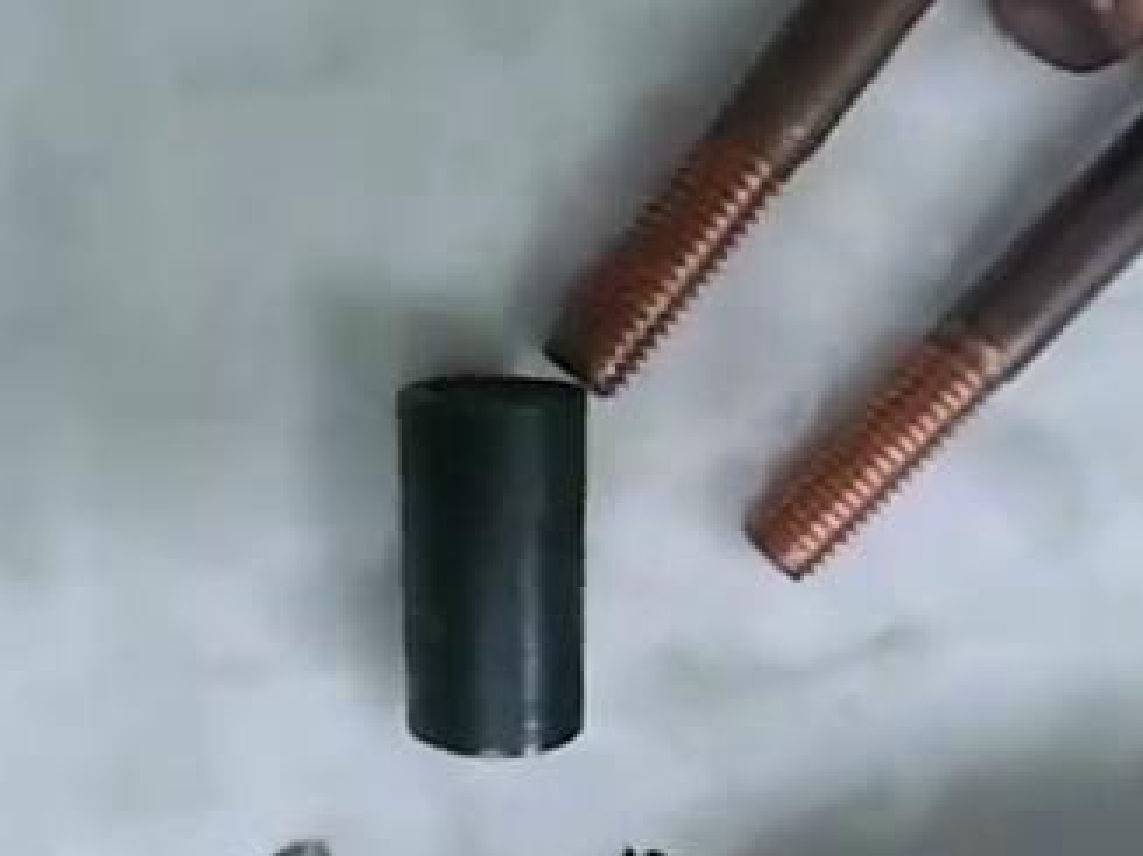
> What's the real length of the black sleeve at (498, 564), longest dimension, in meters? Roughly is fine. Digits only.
0.04
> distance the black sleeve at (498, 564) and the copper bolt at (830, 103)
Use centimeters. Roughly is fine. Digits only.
6
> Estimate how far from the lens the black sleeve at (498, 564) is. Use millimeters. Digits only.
151
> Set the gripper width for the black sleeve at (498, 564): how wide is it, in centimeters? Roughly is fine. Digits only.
2
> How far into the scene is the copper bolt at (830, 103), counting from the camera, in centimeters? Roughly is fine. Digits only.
16
